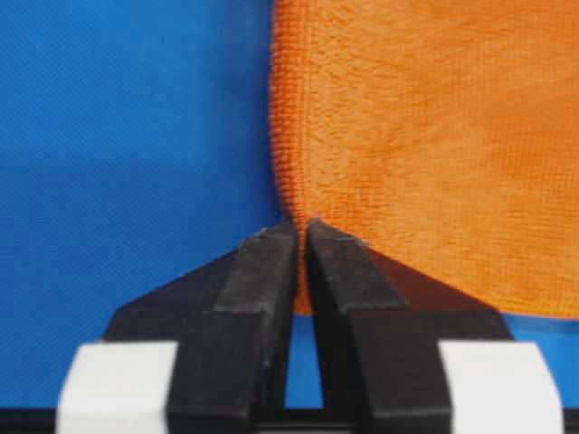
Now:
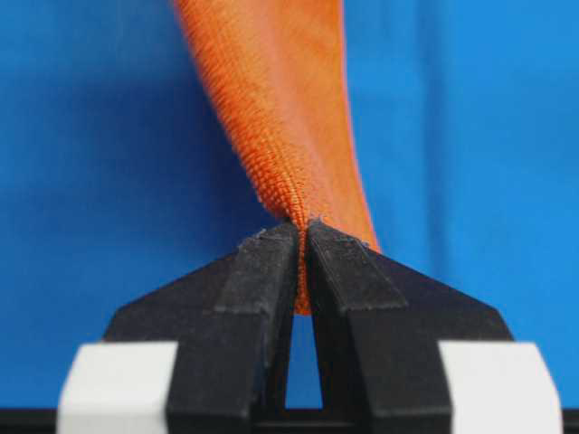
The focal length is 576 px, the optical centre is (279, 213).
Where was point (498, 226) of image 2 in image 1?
out of view
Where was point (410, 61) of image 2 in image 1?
out of view
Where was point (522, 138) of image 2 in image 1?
out of view
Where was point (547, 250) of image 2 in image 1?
out of view
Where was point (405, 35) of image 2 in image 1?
out of view
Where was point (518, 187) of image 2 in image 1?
out of view
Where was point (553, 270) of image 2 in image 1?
out of view
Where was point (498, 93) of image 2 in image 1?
out of view
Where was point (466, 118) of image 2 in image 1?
out of view
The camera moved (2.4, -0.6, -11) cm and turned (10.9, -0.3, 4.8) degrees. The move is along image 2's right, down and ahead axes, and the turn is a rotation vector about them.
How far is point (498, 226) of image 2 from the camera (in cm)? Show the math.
In image 1: out of view, so can't triangulate
Estimated depth ≈ 30.2 cm
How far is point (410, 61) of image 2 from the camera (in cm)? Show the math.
In image 1: out of view, so can't triangulate
Estimated depth ≈ 31.2 cm
